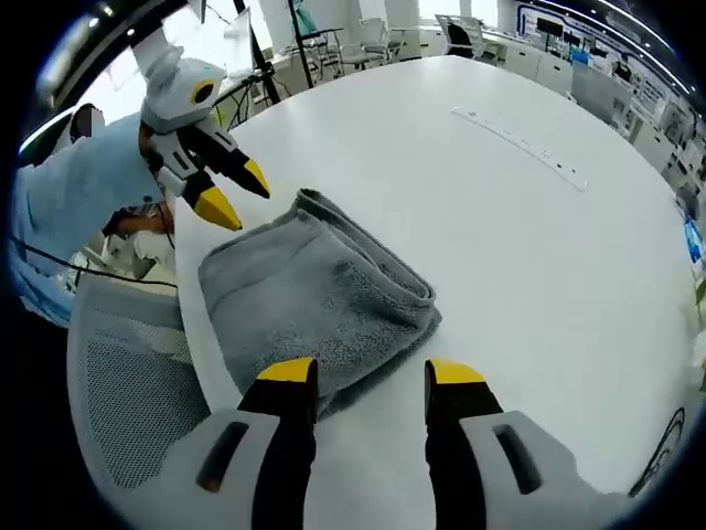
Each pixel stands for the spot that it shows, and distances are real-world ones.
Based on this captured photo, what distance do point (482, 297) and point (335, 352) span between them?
0.446 feet

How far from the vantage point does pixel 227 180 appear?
363 mm

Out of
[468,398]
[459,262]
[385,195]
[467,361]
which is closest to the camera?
[468,398]

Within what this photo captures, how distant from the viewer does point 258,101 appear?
2.697m

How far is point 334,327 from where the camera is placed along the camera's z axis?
14.9cm

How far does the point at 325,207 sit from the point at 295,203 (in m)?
0.038

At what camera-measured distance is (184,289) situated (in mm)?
253

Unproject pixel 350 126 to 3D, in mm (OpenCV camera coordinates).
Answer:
(-23, -236, 375)

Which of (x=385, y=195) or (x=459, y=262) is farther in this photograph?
(x=385, y=195)

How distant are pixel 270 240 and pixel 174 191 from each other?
0.107 metres

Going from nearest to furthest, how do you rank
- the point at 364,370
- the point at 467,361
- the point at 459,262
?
1. the point at 364,370
2. the point at 467,361
3. the point at 459,262

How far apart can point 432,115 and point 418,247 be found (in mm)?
300

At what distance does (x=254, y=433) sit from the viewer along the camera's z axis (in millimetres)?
47

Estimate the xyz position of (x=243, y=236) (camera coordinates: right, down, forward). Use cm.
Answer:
(-12.4, -2.1, 22.0)

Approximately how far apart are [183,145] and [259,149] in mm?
248

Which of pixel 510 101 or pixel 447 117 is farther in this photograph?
pixel 510 101

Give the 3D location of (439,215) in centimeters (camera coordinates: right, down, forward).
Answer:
(8.3, -4.5, 24.1)

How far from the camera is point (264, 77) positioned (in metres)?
0.612

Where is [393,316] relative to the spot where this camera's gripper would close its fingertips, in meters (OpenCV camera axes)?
(0.008, -0.017, 0.019)

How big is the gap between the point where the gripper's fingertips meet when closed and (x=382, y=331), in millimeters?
19

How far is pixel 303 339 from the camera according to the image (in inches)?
5.77

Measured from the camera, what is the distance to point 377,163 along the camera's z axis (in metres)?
0.302

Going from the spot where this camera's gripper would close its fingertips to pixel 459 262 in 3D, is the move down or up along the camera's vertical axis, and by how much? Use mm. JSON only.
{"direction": "up", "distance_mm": 50}

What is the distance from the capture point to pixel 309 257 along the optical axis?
181 millimetres

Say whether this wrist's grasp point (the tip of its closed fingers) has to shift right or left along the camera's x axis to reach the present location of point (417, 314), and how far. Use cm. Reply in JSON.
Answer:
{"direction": "right", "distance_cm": 2.4}

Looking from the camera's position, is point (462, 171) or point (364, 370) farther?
point (462, 171)

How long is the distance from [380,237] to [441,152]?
17.2cm
